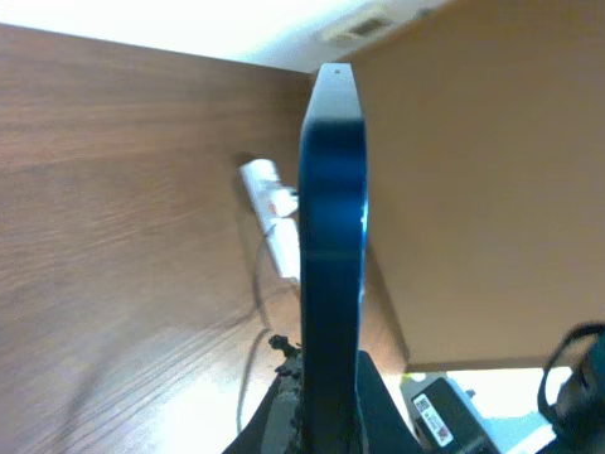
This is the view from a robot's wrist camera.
Depth reading at the point at (46, 57)?
[A] 47.0 cm [B] 17.6 cm [C] 28.8 cm
Answer: A
Give me the range from the camera to the point at (478, 169).
[A] 89.6 cm [B] 185.4 cm [C] 383.9 cm
Answer: A
Depth check: which is nearer the camera, the point at (11, 377) or the point at (395, 252)?
[A] the point at (11, 377) [B] the point at (395, 252)
Answer: A
Is the point at (284, 125) less than 130 cm from the camera?
[A] Yes [B] No
Answer: A
What is the distance between the point at (174, 53) and the point at (11, 377), measured point to point?
[A] 480.8 cm [B] 48.6 cm [C] 224.0 cm [D] 104.3 cm
Answer: B
How much distance separates the camera from the point at (174, 53)?
[A] 64.5 cm [B] 40.9 cm
Answer: A
